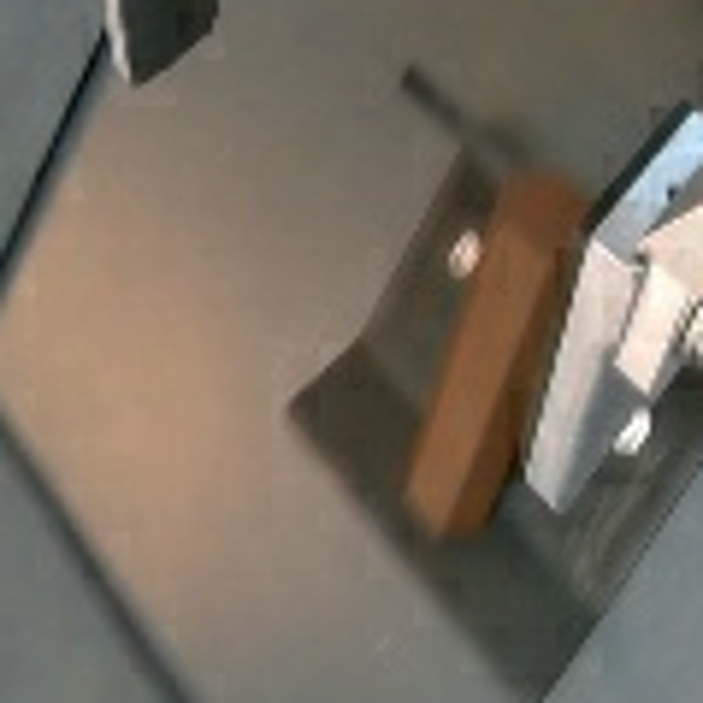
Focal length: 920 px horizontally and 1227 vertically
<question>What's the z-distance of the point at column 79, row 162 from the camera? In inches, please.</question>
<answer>Approx. 17.1 inches.</answer>
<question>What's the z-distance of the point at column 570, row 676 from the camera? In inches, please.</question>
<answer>Approx. 13.2 inches.</answer>
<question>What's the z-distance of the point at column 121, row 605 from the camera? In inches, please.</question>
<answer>Approx. 16.5 inches.</answer>
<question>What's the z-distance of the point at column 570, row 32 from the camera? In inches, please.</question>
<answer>Approx. 13.4 inches.</answer>
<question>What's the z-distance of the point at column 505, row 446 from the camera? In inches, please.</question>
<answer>Approx. 11.9 inches.</answer>
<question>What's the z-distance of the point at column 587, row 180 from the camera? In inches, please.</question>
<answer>Approx. 13.3 inches.</answer>
